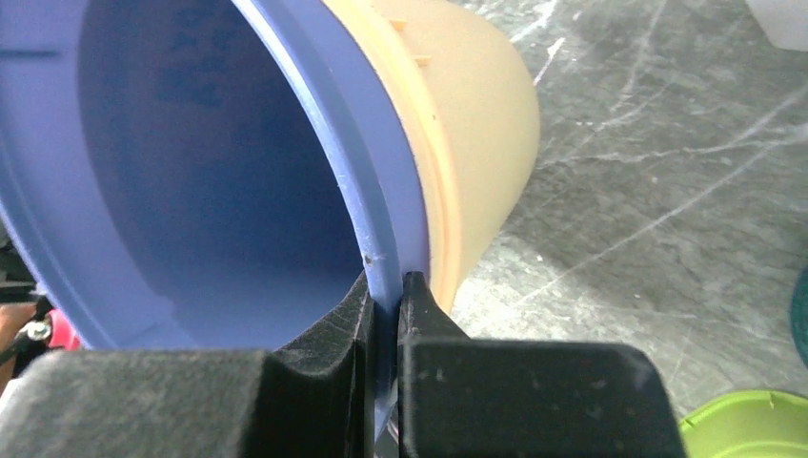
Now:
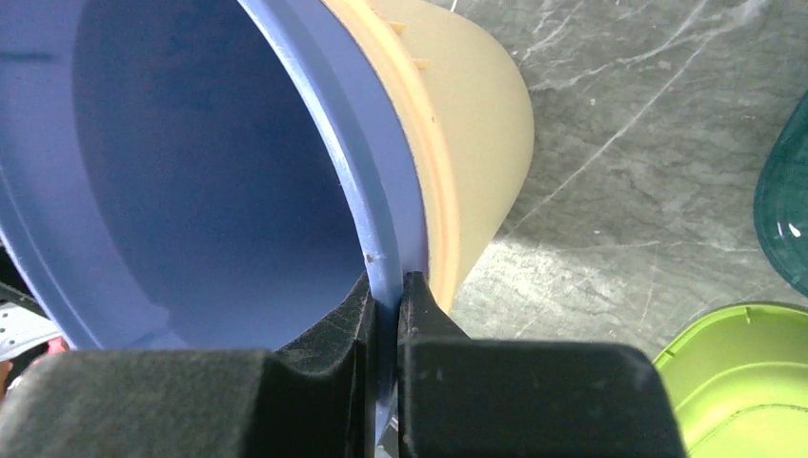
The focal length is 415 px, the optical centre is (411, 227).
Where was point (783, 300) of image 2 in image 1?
[806, 393]
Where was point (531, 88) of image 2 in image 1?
[598, 157]
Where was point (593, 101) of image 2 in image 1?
[654, 179]
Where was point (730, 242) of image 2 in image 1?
[763, 330]
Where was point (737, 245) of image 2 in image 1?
[770, 334]
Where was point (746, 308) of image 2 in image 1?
[770, 394]
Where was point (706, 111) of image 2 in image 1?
[758, 208]
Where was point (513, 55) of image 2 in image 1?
[586, 124]
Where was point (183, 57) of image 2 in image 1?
moved
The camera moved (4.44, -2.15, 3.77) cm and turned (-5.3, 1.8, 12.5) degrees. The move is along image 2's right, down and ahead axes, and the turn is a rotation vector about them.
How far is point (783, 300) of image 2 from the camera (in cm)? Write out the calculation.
Match in image 1: (806, 393)
Lens distortion: small
Without the rotation = (806, 393) rotated by (5.3, -1.8, -12.5) degrees = (795, 264)
Disparity in y = 264 - 300 = -36 px
Pixels from centre = 264 - 227 = 37 px
Depth = (focal length * move down - pixels from centre * move ahead) / disparity = (415 * (-2.15) - 37 * 3.77) / (-36) = (-892.25 - 139.49) / (-36) = -1031.74 / (-36) = 28.7 cm
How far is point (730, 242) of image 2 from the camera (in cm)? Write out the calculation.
Match in image 1: (763, 330)
Lens distortion: small
Without the rotation = (763, 330) rotated by (5.3, -1.8, -12.5) degrees = (747, 214)
Disparity in y = 214 - 242 = -28 px
Pixels from centre = 214 - 227 = -13 px
Depth = (focal length * move down - pixels from centre * move ahead) / disparity = (415 * (-2.15) - (-13) * 3.77) / (-28) = (-892.25 - (-49.01)) / (-28) = -843.24 / (-28) = 30.1 cm
